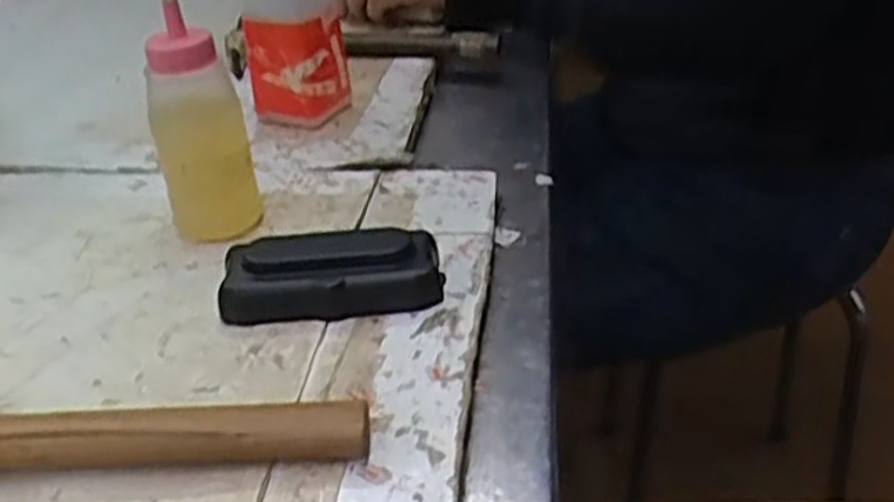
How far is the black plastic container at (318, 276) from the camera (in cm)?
45.6
